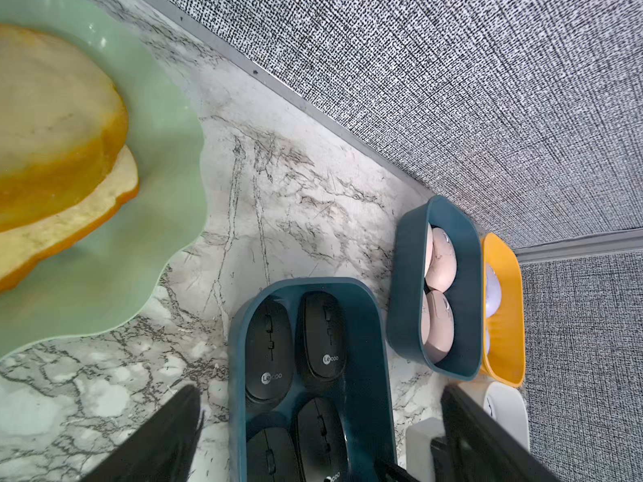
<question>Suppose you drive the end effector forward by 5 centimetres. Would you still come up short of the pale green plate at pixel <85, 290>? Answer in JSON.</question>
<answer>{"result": true}</answer>
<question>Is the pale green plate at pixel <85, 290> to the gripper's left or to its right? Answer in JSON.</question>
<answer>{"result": "left"}</answer>
